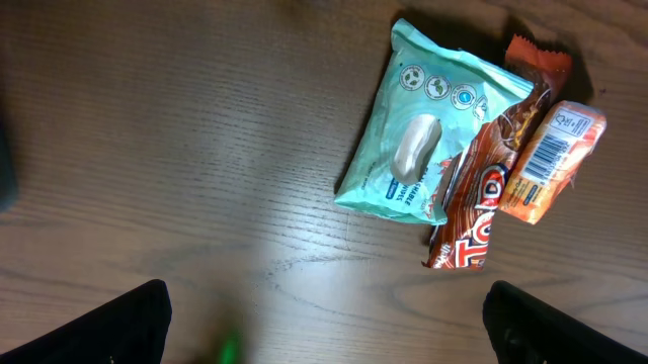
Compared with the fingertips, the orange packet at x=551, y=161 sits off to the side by 14.2 centimetres right.
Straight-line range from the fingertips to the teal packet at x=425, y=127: 12.7 centimetres.
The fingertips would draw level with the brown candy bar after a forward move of 12.1 centimetres.
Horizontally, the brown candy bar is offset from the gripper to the right.
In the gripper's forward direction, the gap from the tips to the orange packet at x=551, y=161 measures 12.0 centimetres.
